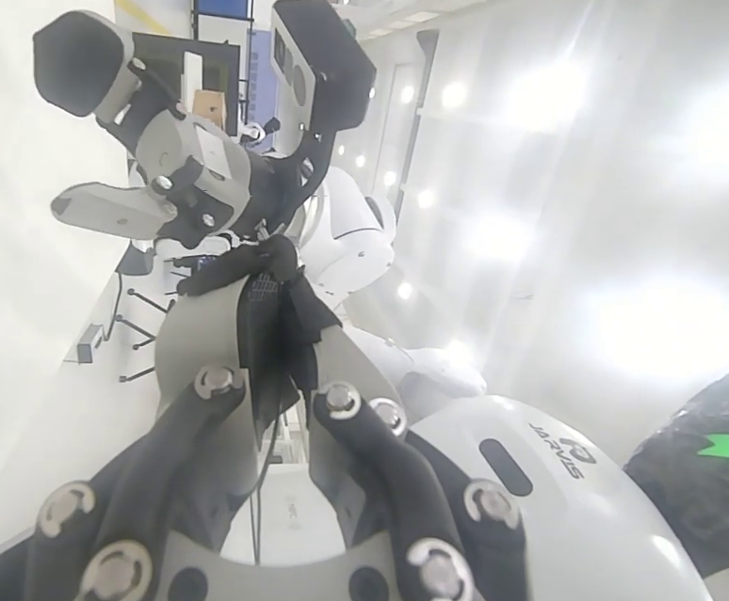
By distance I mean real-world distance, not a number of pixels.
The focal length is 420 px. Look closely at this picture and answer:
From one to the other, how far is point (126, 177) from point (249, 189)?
56.5 centimetres

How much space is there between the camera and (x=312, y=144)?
9.71 inches

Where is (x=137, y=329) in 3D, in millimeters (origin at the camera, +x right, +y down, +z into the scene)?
(-1961, 248, 3306)

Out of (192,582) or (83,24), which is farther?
(83,24)

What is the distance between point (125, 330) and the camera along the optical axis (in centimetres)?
316.5

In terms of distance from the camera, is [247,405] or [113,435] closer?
[247,405]

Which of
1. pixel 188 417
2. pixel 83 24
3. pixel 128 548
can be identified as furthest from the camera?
pixel 83 24

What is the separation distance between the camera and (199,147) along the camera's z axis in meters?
0.23

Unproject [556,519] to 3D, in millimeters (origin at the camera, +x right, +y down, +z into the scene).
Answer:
(166, 198, 424)

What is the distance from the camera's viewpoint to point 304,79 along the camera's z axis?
0.644ft

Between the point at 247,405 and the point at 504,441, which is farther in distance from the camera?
the point at 504,441

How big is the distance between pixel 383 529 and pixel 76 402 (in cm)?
275.5

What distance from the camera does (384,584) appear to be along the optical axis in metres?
0.06

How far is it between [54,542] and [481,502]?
0.235ft

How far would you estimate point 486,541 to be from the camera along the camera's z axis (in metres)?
0.07

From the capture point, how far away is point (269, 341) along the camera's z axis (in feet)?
0.40

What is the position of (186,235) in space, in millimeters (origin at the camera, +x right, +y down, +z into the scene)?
(-106, -39, 231)

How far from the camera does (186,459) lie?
74 mm

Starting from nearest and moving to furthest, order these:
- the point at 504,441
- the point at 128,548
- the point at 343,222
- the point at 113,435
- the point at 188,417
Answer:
the point at 128,548 < the point at 188,417 < the point at 343,222 < the point at 504,441 < the point at 113,435

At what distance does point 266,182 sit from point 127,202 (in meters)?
0.10

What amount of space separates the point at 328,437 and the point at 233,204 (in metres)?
0.19

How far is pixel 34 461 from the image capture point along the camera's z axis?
5.638ft

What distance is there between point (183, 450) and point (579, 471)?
1.542 feet
